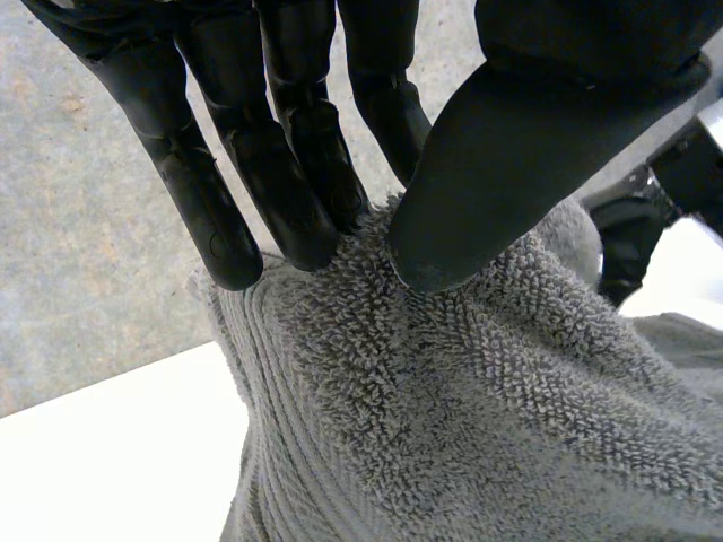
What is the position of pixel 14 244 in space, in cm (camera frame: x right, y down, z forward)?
(-50.4, -4.4, 63.6)

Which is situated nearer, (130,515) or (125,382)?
(130,515)

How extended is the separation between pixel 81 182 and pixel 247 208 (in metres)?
0.246

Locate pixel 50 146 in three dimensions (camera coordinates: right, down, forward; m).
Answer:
(-0.450, -0.186, 0.634)

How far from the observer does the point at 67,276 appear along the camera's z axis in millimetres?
667

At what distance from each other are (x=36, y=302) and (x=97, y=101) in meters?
0.313

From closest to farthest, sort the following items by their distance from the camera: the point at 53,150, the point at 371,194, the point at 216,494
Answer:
the point at 216,494 < the point at 53,150 < the point at 371,194

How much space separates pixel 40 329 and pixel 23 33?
1.371 ft

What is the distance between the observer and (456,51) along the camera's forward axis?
0.865 m

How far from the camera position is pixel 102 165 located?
66.2 cm

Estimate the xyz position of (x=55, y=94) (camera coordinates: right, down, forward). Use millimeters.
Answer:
(-437, -258, 626)

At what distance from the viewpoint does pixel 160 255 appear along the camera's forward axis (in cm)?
71.3

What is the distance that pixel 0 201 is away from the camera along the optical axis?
0.622 metres

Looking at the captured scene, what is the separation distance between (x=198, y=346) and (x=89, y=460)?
29.0 cm

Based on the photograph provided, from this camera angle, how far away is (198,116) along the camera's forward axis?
70.3cm

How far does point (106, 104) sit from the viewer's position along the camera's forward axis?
2.141ft

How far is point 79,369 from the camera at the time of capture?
27.23 inches

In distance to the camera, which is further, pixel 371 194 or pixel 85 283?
pixel 371 194

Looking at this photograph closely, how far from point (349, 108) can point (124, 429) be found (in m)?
0.614

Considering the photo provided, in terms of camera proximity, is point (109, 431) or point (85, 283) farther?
point (85, 283)

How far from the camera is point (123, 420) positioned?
0.553 m

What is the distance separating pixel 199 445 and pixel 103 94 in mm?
529

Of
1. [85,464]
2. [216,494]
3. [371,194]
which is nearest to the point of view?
[216,494]
